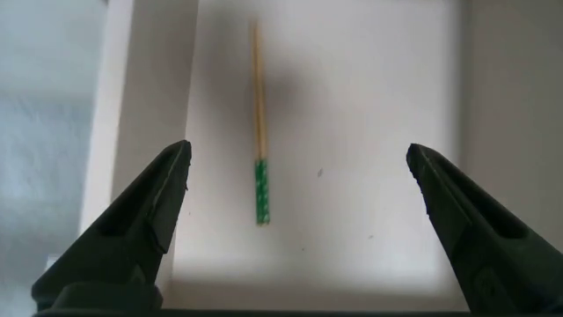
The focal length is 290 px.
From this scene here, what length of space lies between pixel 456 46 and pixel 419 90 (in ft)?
0.20

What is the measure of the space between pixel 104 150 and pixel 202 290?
20.5cm

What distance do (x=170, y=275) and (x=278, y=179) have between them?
16.0cm

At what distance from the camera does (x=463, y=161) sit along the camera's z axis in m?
0.31

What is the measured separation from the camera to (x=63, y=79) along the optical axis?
0.42m

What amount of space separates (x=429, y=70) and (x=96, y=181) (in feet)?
1.21

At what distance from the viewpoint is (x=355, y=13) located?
360mm

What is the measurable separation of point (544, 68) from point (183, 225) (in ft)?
1.21

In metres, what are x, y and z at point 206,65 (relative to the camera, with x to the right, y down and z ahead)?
(-0.089, -0.111, 0.347)

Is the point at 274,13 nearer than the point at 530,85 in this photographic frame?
No

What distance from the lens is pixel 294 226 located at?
33.6 centimetres

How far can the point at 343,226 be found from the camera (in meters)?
0.34

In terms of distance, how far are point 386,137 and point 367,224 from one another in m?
0.11

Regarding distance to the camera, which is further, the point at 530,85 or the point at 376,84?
the point at 376,84

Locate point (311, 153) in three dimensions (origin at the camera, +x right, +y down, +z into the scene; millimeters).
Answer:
(38, -5, 344)

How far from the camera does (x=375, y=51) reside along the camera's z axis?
35.5cm

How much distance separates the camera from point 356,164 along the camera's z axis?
1.125ft

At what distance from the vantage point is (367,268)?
330 mm

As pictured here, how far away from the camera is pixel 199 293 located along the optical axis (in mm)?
326

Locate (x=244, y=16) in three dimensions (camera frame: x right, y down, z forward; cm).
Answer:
(-4.4, -17.7, 35.9)

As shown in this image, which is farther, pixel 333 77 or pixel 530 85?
pixel 333 77
